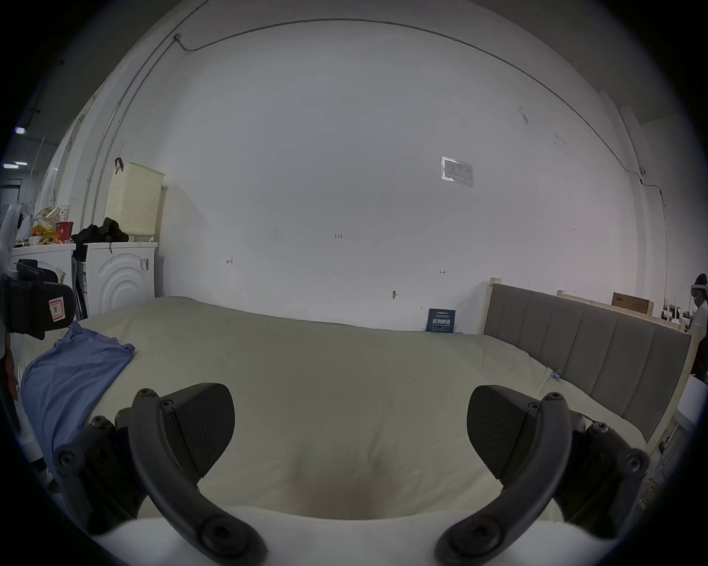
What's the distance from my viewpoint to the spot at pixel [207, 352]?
54.4 centimetres.

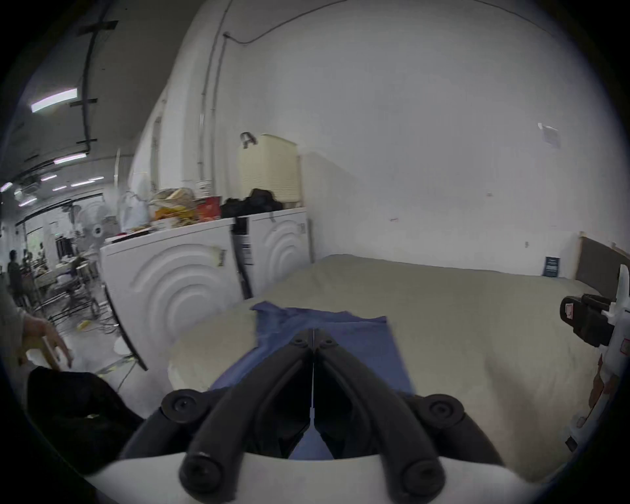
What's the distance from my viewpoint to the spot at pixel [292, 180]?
124.0 centimetres.

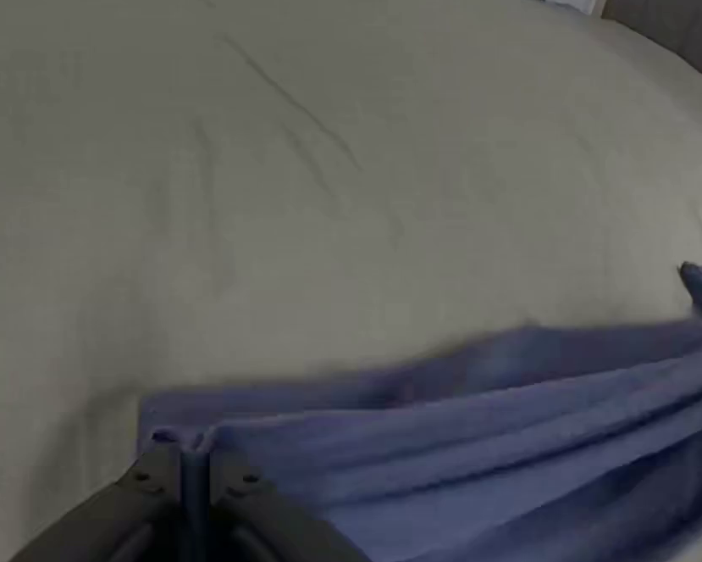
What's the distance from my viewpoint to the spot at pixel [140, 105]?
35.0 centimetres.

